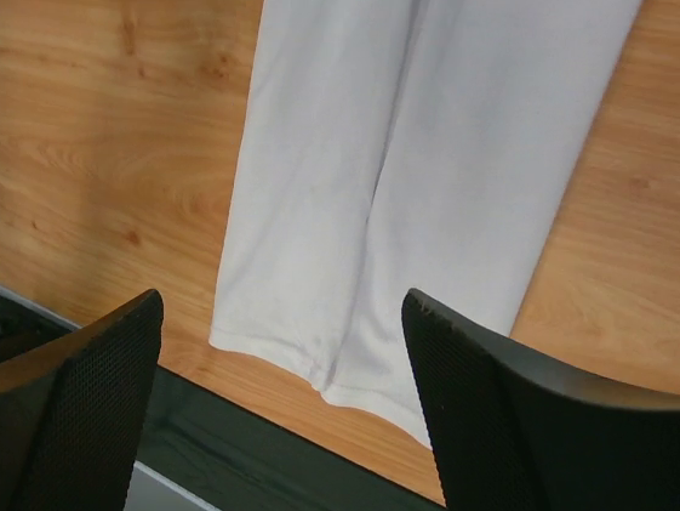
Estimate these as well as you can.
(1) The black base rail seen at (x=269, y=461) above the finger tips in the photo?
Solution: no
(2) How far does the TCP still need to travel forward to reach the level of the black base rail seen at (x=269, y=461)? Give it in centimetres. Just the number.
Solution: 4
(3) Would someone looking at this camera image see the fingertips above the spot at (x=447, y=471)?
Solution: yes
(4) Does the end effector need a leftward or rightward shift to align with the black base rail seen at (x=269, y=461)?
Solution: left
